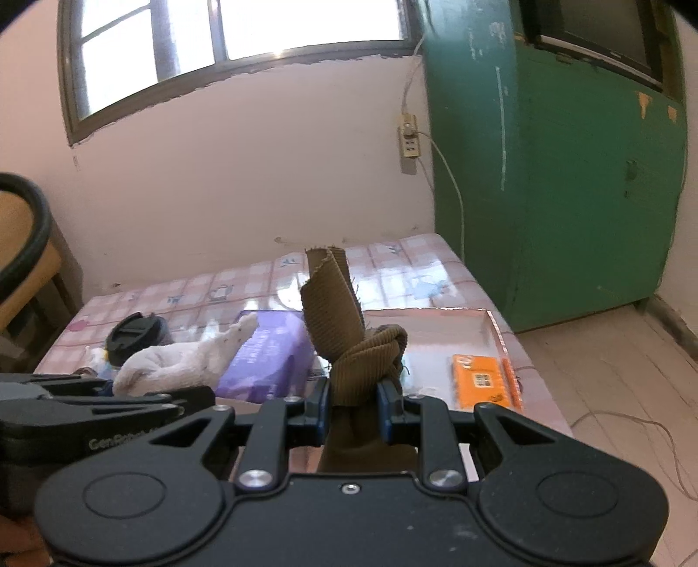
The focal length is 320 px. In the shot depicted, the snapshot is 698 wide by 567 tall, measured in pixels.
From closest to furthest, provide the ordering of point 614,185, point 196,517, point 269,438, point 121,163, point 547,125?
point 196,517
point 269,438
point 547,125
point 614,185
point 121,163

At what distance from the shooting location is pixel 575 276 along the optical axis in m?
0.775

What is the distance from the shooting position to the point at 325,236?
1.278m

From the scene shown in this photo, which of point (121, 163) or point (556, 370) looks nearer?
point (556, 370)

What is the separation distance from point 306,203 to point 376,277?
0.741m

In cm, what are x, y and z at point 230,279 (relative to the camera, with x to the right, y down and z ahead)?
(-24.6, -5.8, 63.3)

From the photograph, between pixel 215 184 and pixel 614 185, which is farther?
pixel 215 184

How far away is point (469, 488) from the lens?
0.054m

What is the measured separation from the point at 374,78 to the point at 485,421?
123.1 centimetres

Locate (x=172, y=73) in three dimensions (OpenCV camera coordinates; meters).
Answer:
(-0.693, -0.909, 0.875)

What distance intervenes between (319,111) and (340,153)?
179 millimetres

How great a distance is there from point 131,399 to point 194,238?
1.240 metres

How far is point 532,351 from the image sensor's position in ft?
3.065

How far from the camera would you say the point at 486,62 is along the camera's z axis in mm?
561

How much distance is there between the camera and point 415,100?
1.015m

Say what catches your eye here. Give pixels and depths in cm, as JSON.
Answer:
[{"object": "orange packet", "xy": [478, 380], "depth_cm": 32.2}, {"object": "brown corduroy cloth", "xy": [349, 344], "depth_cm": 14.9}]

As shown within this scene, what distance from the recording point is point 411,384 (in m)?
0.332

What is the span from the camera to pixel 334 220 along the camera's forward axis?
4.095ft
